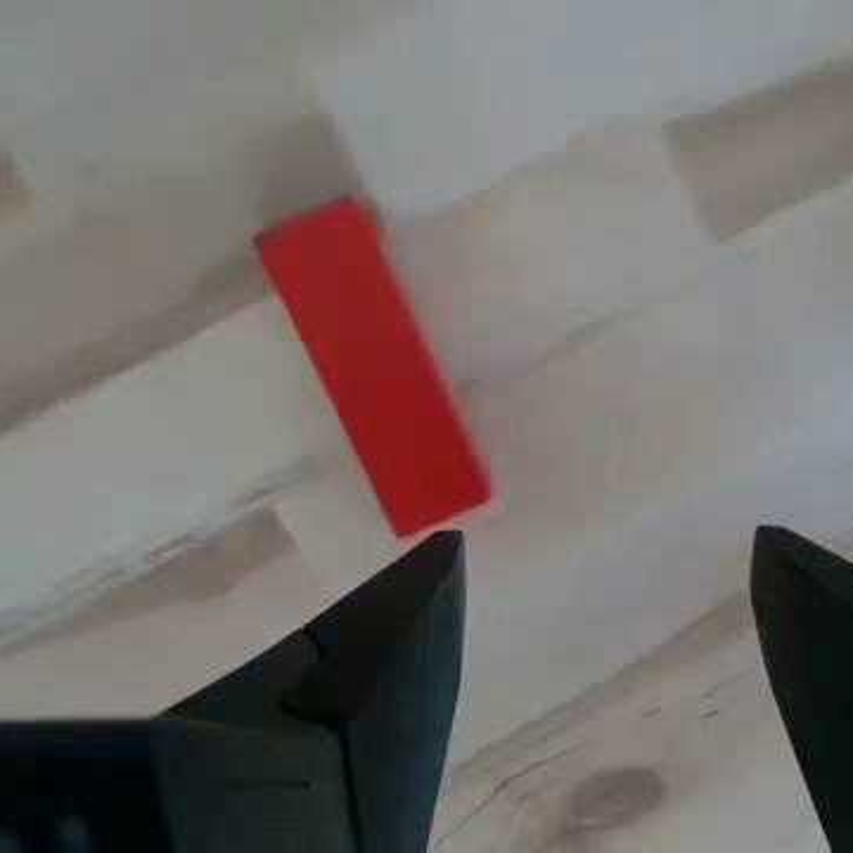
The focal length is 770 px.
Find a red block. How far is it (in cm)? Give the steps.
Position in the image: (370, 363)
Opposite edges: (305, 213), (450, 517)
Apparent span = sqrt((450 - 305)**2 + (517 - 213)**2) = 337 px
Real span ~ 7.5 cm
Distance = focal length * real span / apparent span = 770 * 7.5 / 337 = 17.1 cm
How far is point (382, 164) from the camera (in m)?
0.182
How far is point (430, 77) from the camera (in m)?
0.180
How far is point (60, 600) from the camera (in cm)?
18.7
